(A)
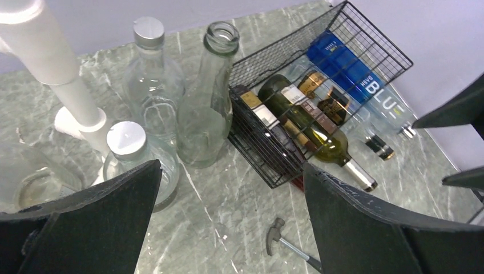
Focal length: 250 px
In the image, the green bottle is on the right.
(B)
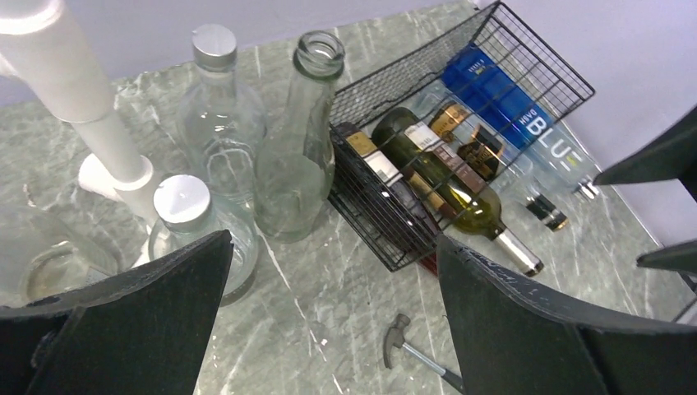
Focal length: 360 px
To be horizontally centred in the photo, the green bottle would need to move left.
